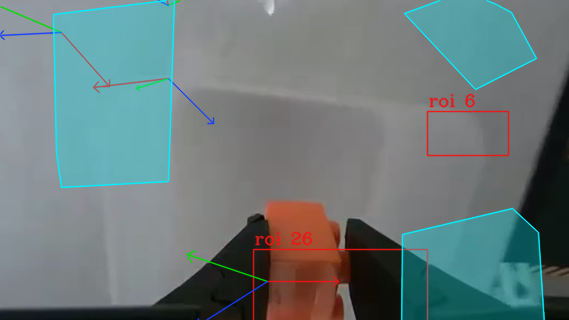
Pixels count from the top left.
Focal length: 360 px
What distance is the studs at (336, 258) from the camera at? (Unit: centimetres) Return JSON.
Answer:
{"value_cm": 9.1}
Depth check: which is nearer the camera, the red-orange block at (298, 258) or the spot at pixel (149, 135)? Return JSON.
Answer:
{"value": "red-orange block at (298, 258)"}
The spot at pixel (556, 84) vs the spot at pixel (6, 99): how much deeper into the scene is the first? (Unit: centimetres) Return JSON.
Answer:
{"value_cm": 3.4}
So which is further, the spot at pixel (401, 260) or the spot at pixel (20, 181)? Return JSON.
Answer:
{"value": "spot at pixel (20, 181)"}
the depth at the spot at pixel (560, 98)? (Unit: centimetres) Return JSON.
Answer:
{"value_cm": 19.6}
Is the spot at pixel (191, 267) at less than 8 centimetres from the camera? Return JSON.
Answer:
{"value": false}
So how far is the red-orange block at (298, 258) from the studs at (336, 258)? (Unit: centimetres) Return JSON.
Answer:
{"value_cm": 1.0}
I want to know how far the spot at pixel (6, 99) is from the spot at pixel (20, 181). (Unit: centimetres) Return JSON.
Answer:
{"value_cm": 4.0}
